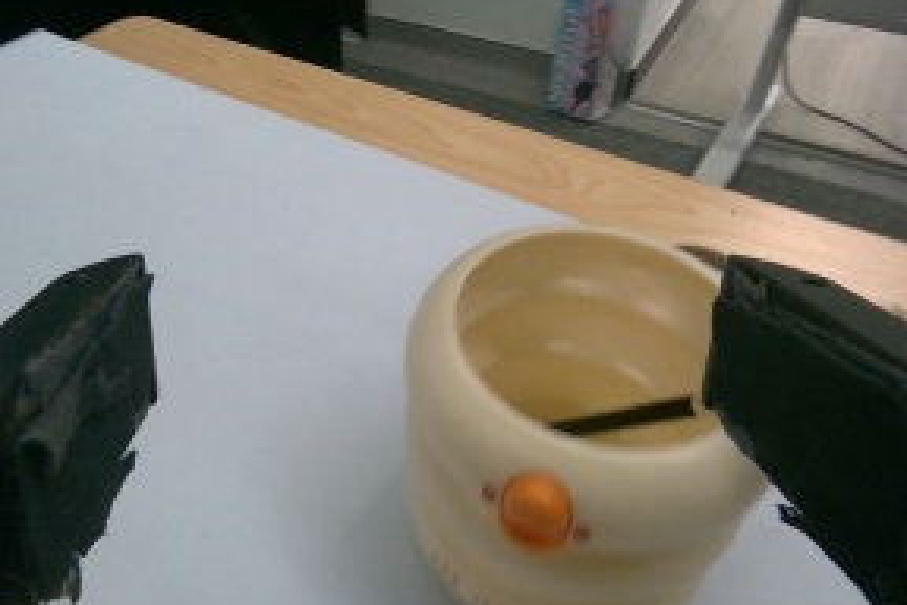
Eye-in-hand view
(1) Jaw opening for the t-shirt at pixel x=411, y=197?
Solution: I'd need a view that shows the t-shirt, and this one doesn't.
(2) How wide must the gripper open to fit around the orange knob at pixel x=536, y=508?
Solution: Around 1.7 centimeters across.
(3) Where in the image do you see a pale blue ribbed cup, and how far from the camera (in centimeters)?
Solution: No pale blue ribbed cup in view, so I can't say.
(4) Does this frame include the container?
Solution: yes
